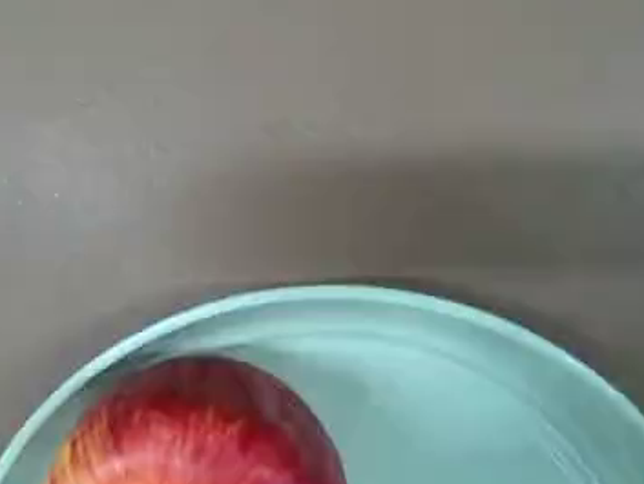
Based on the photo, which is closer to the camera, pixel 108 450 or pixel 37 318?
pixel 108 450

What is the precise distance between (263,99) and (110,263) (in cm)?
6.0

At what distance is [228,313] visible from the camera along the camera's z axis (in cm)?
17.4

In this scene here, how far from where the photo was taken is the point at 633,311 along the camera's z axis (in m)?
0.19

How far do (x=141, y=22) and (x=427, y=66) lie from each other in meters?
0.07

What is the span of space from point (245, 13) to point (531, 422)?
0.418ft

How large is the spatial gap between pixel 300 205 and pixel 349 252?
1.8cm

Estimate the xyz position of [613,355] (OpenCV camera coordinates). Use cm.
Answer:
(7.7, 3.0, 19.2)

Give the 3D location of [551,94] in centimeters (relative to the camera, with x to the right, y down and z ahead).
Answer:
(5.8, -3.7, 18.9)

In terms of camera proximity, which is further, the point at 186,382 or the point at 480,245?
the point at 480,245

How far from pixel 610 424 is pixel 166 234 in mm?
122

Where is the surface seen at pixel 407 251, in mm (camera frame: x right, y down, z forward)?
(22, 3, 191)

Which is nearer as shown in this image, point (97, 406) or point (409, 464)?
point (97, 406)

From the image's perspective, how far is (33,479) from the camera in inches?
6.98

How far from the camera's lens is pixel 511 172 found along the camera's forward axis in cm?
19.0

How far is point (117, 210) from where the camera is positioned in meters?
0.19

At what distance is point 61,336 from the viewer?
192 mm

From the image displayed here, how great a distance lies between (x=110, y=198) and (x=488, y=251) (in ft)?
0.33

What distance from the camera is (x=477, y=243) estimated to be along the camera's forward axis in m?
0.19

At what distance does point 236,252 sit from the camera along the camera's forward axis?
7.52 inches

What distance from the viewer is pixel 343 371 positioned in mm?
180
